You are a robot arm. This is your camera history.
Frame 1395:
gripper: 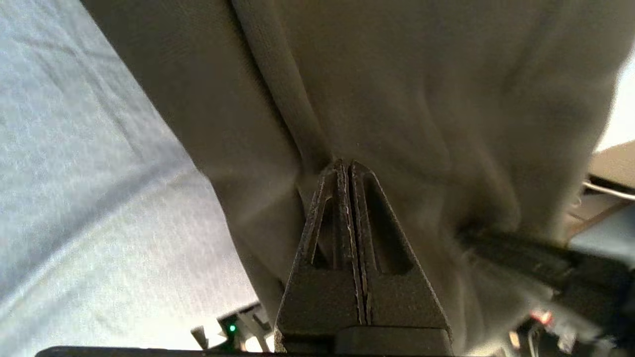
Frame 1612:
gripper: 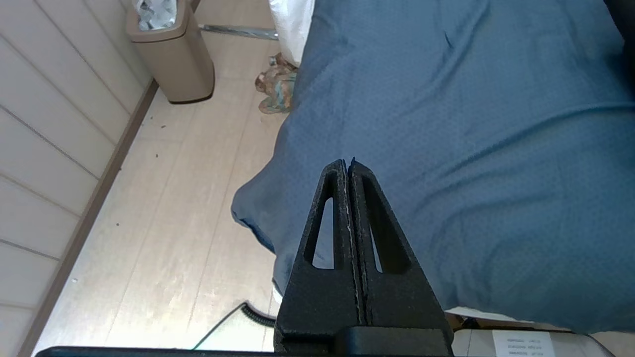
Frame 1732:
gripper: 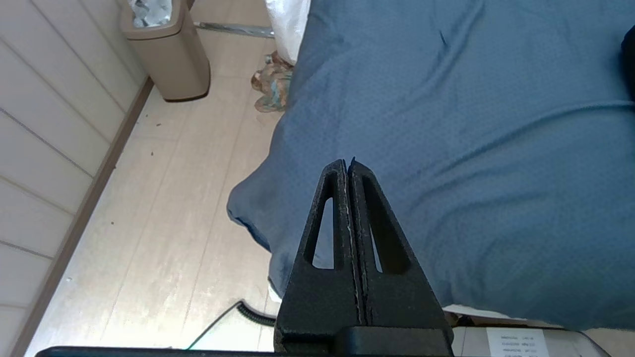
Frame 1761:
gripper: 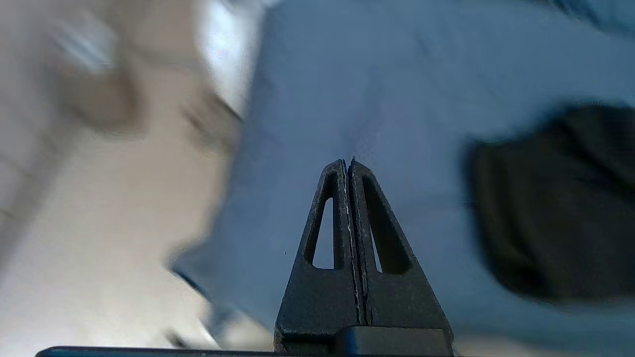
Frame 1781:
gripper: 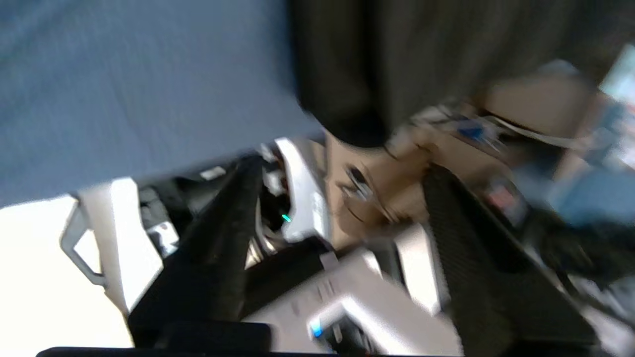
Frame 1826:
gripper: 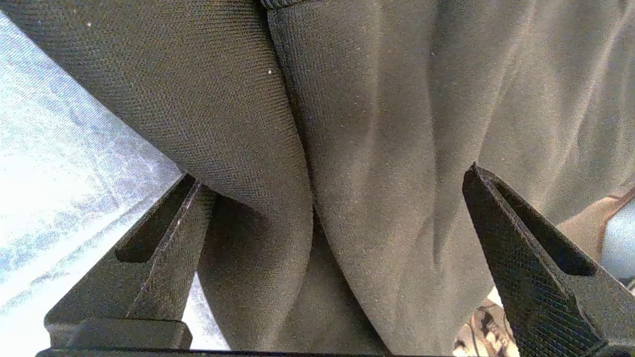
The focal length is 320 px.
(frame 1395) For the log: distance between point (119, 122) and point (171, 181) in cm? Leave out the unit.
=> 4.3
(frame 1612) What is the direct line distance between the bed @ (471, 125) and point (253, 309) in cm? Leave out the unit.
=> 87.0
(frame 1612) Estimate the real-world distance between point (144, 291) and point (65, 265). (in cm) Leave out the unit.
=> 30.2
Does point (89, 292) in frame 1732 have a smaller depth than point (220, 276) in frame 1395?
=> No.
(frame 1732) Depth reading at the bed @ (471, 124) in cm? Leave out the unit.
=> 38.7
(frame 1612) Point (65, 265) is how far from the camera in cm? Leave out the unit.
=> 108.5
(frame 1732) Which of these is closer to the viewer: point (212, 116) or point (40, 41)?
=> point (40, 41)
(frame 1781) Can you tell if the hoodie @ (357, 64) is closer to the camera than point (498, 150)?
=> Yes.
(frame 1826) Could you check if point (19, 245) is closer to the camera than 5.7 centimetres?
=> No.
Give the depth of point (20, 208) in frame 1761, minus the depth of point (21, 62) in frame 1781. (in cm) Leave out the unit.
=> 97.2
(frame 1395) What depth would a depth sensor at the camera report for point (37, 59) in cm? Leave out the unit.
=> 14.8
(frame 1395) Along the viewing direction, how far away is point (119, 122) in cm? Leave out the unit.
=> 17.2
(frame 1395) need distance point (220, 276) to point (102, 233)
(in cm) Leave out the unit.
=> 8.7
